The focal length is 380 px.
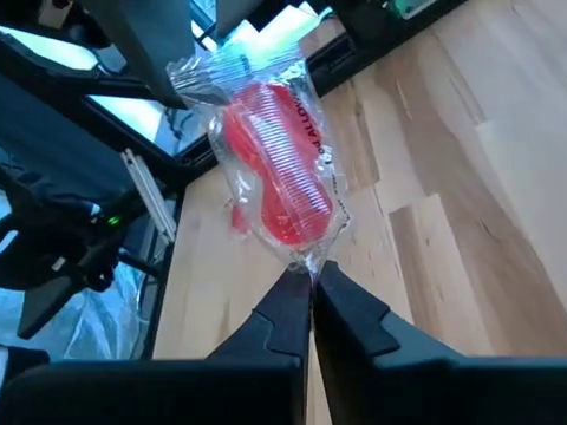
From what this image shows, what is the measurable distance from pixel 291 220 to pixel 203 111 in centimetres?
3.9

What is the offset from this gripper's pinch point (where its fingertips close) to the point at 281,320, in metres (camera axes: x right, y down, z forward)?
(-0.009, 0.001, -0.039)

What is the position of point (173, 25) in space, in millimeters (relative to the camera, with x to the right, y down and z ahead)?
(-38, -64, 131)

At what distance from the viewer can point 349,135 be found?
42.3 cm

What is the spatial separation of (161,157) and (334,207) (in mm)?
529

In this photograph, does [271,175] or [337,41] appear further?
[337,41]

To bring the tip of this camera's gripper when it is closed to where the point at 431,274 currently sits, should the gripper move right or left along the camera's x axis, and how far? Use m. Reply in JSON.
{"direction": "right", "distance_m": 0.099}

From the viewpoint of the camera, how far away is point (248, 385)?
0.035m

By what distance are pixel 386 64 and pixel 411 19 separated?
5.3 cm

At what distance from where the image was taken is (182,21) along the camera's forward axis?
13.6 centimetres

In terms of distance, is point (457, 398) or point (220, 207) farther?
point (220, 207)

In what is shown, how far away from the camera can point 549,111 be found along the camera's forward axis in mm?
286

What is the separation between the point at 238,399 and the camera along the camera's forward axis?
0.035 m

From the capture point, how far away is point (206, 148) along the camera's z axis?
0.609 meters

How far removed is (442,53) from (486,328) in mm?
281

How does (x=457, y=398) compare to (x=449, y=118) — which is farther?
(x=449, y=118)

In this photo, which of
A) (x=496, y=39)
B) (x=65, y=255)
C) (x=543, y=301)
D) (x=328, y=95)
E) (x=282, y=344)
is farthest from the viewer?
(x=65, y=255)

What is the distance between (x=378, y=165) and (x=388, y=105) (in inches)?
3.09

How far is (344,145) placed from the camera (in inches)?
16.50

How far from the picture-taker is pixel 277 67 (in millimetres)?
107

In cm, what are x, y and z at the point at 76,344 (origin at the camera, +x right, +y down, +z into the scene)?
(-105.5, 66.9, 191.9)

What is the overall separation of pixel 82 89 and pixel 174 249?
24.3 cm

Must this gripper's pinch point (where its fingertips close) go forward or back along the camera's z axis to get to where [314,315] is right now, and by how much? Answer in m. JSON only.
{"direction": "back", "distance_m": 0.018}

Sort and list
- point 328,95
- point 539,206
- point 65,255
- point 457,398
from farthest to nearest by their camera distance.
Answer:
point 65,255 → point 328,95 → point 539,206 → point 457,398

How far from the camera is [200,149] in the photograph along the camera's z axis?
2.009 feet

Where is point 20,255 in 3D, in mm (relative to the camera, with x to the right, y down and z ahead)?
(-853, 140, 1220)

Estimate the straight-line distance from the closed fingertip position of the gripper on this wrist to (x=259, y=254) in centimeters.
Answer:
31.2
